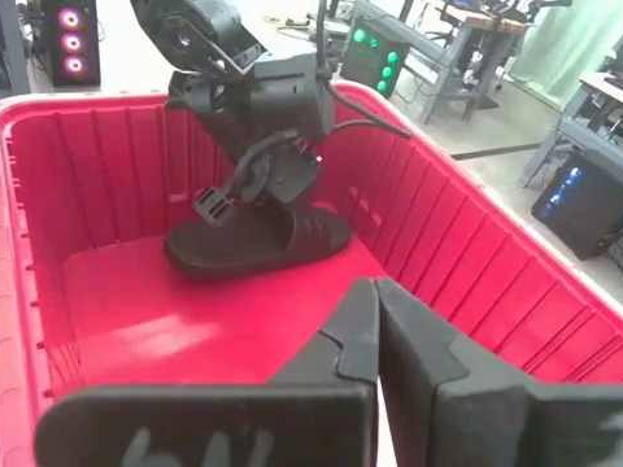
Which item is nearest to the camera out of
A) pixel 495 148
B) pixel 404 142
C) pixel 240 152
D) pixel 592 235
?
pixel 240 152

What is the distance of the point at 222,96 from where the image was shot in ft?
1.292

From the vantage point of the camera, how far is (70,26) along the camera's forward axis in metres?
2.305

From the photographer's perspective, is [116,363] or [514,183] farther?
[514,183]

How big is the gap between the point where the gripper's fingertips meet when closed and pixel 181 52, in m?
0.328

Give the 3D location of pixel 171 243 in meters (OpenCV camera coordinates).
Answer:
(-0.172, 0.012, 0.532)

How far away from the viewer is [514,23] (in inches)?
127.42

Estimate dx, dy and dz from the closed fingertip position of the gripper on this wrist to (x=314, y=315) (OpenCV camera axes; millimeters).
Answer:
(-12, 88, 436)

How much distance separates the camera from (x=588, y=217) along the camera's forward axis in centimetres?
248.2

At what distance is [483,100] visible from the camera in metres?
4.006

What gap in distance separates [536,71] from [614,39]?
78.9 centimetres

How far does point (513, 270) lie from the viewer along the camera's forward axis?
42.6 cm

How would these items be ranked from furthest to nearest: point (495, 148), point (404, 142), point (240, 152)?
point (495, 148) → point (404, 142) → point (240, 152)

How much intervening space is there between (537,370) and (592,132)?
2.879 meters

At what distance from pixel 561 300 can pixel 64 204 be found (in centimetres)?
53.3

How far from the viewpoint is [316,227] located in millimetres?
587

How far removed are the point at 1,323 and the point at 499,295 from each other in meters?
0.434

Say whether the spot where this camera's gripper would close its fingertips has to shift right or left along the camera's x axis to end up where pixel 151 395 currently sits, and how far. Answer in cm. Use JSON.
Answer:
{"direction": "left", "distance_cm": 3.0}

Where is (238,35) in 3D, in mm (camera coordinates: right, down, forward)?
(-65, -176, 376)

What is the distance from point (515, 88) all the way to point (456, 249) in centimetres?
514.9

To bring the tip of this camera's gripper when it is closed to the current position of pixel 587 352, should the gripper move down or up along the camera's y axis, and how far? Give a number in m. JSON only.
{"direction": "down", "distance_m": 0.093}

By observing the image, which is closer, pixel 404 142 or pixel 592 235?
pixel 404 142

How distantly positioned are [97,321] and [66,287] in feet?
0.204

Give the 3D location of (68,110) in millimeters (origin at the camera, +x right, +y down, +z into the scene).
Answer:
(-243, -123, 432)

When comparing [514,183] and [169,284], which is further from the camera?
[514,183]

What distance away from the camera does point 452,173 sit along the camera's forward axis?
473 millimetres

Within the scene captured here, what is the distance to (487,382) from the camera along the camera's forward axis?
5.7 centimetres
